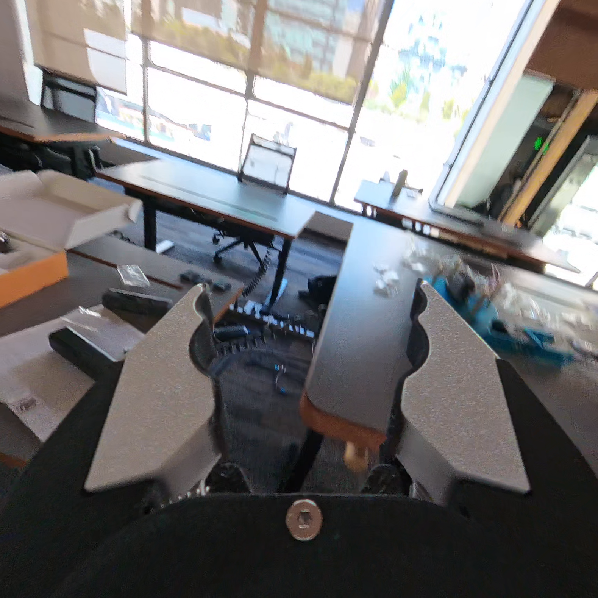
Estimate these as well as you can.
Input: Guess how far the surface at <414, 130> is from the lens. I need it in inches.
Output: 128.7 inches
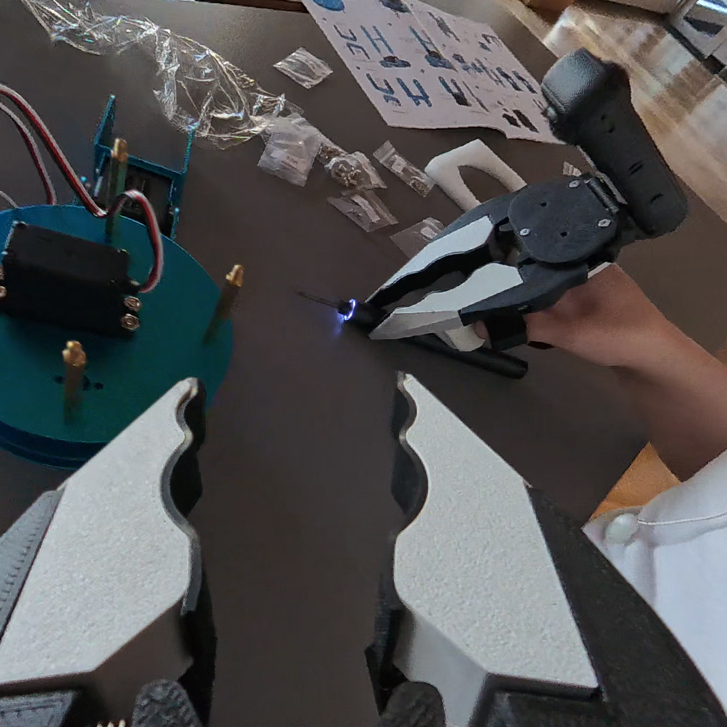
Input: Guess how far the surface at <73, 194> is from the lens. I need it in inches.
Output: 11.9 inches
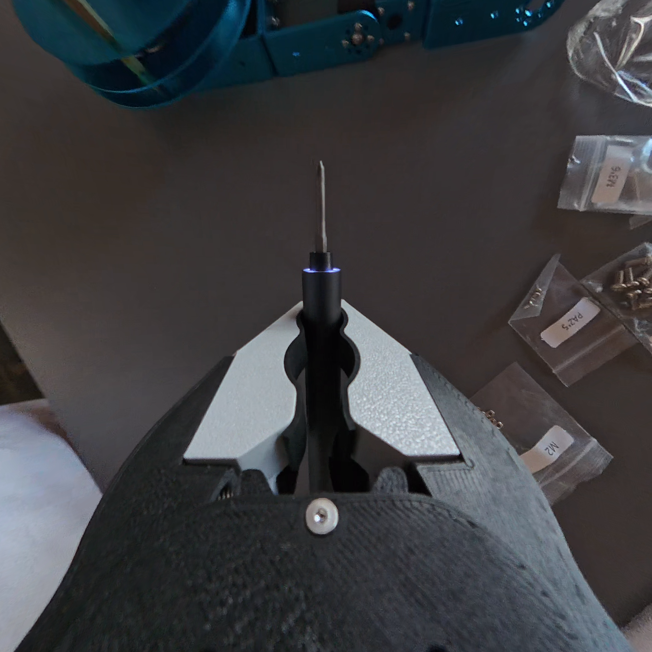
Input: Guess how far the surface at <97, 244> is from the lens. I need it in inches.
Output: 7.7 inches
